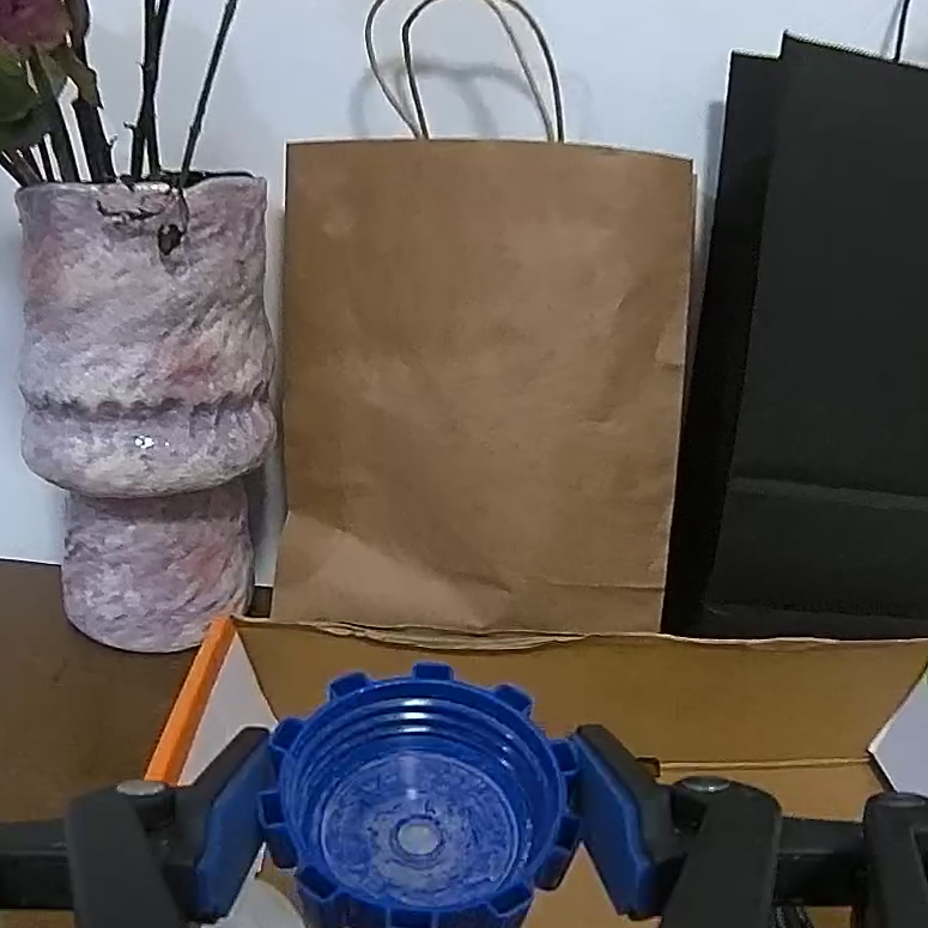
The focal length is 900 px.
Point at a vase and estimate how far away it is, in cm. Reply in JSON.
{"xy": [147, 329], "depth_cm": 37.9}
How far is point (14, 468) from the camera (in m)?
0.551
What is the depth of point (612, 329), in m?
0.416
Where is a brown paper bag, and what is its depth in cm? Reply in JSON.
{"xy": [480, 302], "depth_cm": 42.0}
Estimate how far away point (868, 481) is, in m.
0.380
